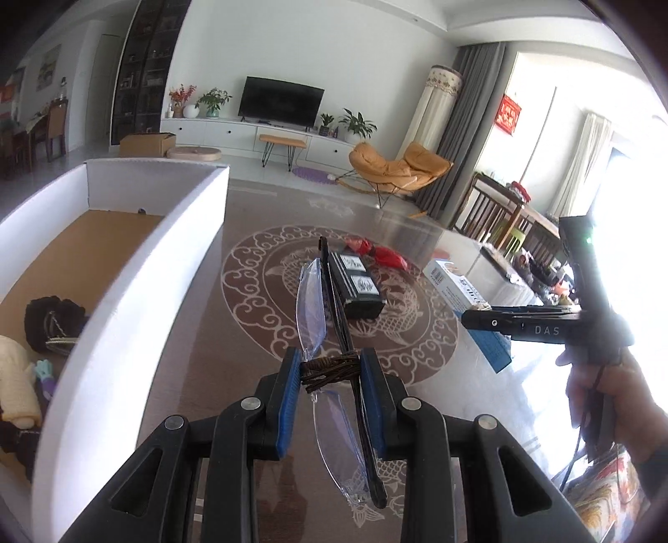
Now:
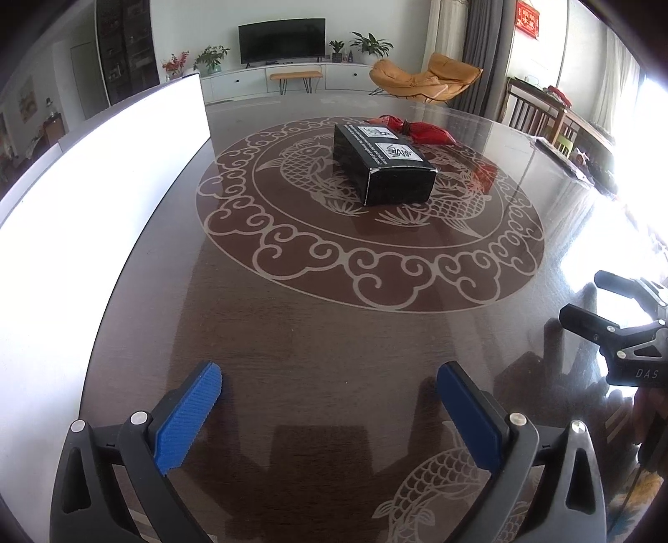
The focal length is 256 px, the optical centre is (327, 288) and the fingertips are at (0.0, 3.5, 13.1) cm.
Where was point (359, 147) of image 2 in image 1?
[339, 278]
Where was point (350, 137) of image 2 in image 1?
[334, 266]
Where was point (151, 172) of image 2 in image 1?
[193, 257]
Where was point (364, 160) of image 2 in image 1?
[342, 291]
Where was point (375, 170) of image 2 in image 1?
[348, 301]
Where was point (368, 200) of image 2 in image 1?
[340, 316]
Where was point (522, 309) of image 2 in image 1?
[426, 390]
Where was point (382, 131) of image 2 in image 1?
[356, 262]
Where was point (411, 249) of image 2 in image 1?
[362, 351]
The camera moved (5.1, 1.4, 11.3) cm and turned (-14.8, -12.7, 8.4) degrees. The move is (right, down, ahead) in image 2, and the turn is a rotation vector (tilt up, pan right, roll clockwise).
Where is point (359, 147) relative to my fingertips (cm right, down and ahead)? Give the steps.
Match in image 1: (339, 278)
Lens distortion: too large to triangulate
Depth ≈ 18.0 cm
Right of the camera ≈ 2.5 cm
Down from the camera ≈ -11.2 cm
Offset = (right, down, depth) - fingertips = (2.5, -11.2, 18.0) - (0.0, 3.5, 13.1) = (2.5, -14.7, 4.9) cm
Between the fingers? no
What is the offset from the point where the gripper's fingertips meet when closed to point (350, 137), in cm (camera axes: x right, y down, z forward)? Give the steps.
Match in image 1: (334, 266)
Lens distortion: too large to triangulate
Depth ≈ 19.2 cm
Right of the camera ≈ 2.0 cm
Down from the camera ≈ -13.0 cm
Offset = (right, down, depth) - fingertips = (2.0, -13.0, 19.2) - (0.0, 3.5, 13.1) = (2.0, -16.5, 6.1) cm
Between the fingers? no
